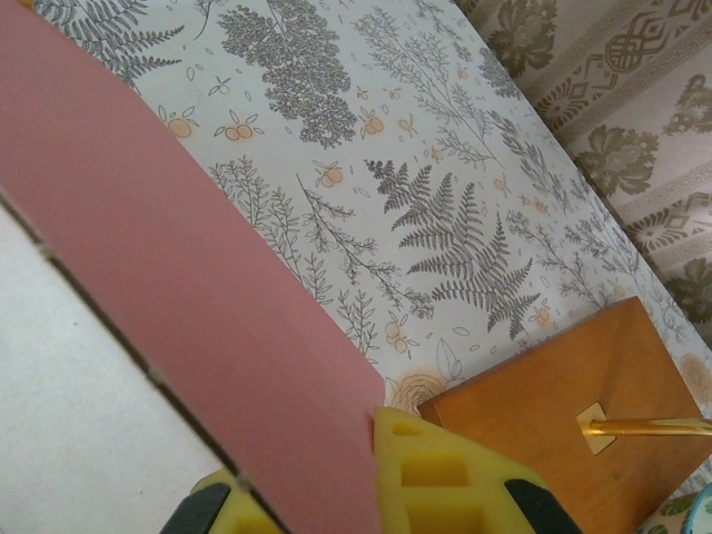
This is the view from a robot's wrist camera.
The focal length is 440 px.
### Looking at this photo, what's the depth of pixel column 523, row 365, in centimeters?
26.9

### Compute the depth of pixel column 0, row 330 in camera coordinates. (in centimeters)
18.4

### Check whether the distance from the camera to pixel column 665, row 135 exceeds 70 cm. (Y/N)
N

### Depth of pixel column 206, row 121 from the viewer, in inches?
10.2

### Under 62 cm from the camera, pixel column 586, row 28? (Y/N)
Y

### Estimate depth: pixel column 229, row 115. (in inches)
10.5

